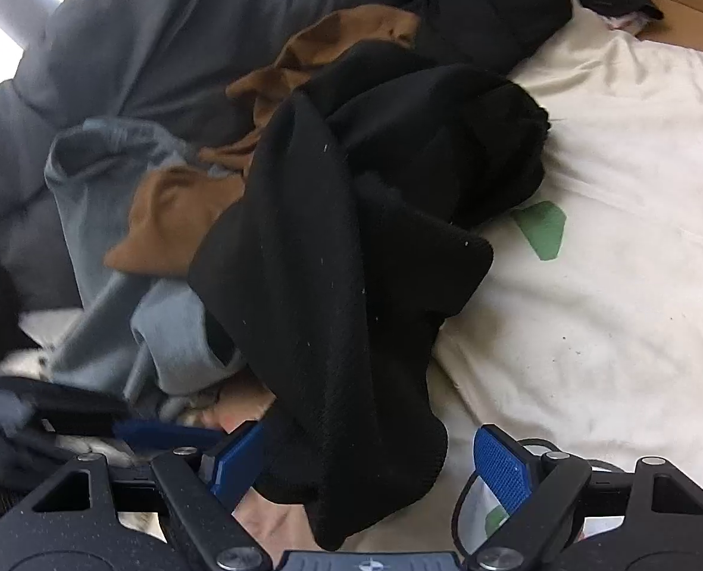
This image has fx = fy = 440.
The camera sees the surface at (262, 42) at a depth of 0.512 m.
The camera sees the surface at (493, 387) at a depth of 0.255 m.
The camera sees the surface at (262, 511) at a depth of 0.290 m.
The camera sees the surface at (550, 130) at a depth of 0.337 m.
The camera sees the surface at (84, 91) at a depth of 0.475 m.
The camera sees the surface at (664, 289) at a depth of 0.222 m.
